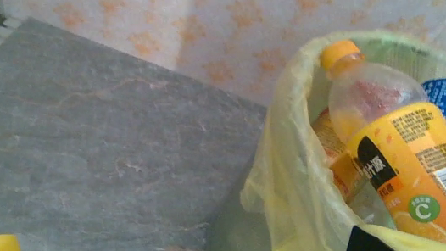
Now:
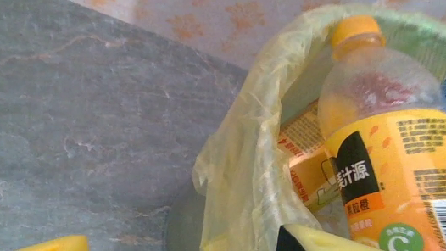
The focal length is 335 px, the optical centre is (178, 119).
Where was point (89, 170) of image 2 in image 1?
[137, 187]
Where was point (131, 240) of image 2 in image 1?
[173, 250]
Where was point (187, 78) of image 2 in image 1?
[220, 115]
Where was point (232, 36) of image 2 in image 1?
[259, 78]
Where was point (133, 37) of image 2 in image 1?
[173, 80]
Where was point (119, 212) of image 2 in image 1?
[163, 225]
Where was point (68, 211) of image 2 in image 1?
[119, 221]
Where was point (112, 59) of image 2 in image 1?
[155, 98]
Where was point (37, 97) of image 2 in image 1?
[94, 126]
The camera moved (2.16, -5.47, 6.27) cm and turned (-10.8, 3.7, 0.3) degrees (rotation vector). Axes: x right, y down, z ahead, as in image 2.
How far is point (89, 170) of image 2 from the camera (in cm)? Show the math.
Match in image 1: (137, 187)
Lens distortion: small
Corrected for the turn = (137, 187) rotated by (10.8, -3.7, -0.3) degrees = (116, 124)
Shift in y = 124 - 170 = -46 px
Pixels from centre = 124 - 119 = 5 px
Depth = (focal length × move down - pixels from centre × move ahead) / shift = (335 × (-5.47) - 5 × 6.27) / (-46) = (-1832.45 - 31.35) / (-46) = -1863.8 / (-46) = 40.5 cm
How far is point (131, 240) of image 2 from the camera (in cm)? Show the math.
Match in image 1: (173, 250)
Lens distortion: small
Corrected for the turn = (173, 250) rotated by (10.8, -3.7, -0.3) degrees = (153, 182)
Shift in y = 182 - 240 = -58 px
Pixels from centre = 182 - 119 = 63 px
Depth = (focal length × move down - pixels from centre × move ahead) / shift = (335 × (-5.47) - 63 × 6.27) / (-58) = (-1832.45 - 395.01) / (-58) = -2227.46 / (-58) = 38.4 cm
